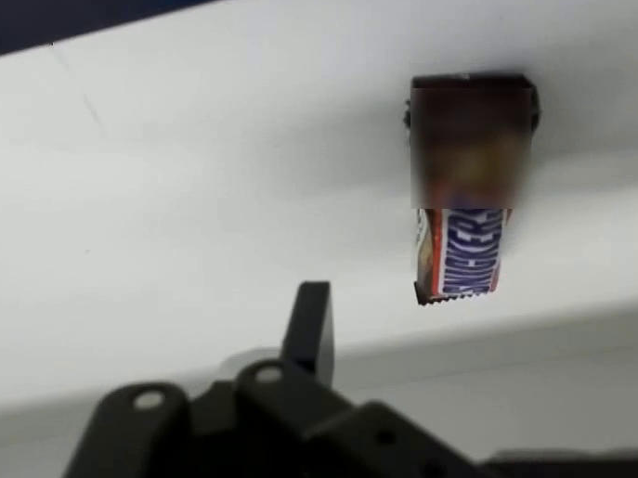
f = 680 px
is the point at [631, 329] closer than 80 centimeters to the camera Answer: Yes.
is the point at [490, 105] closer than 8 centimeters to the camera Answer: No.
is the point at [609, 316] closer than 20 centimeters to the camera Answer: No.
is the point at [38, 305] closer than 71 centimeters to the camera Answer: Yes.
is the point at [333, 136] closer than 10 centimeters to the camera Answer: No.
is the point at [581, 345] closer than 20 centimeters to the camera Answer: No.
